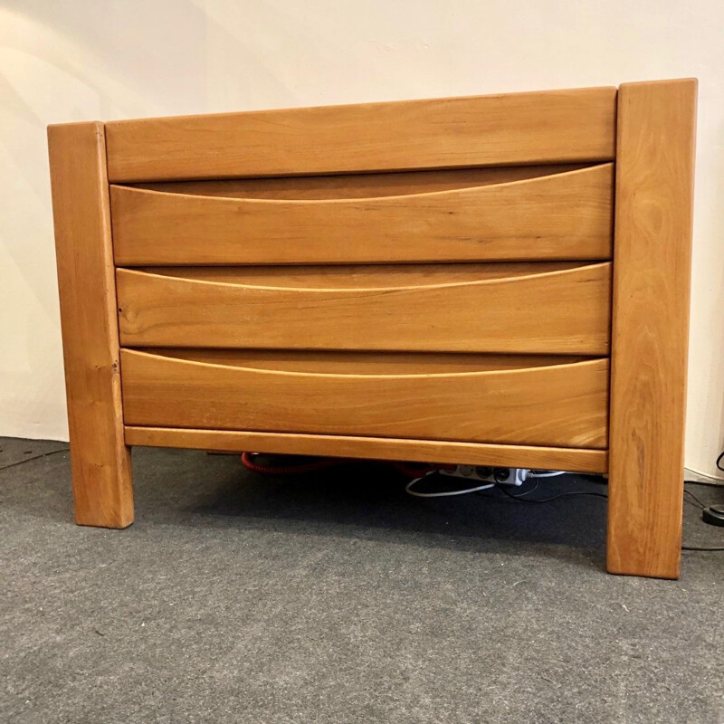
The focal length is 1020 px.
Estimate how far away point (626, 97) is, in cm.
170.1
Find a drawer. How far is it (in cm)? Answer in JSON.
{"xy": [371, 224], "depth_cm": 182.9}
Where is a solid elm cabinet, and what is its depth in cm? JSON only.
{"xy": [388, 292], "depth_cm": 183.6}
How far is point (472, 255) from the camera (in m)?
1.792
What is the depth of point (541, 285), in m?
1.772
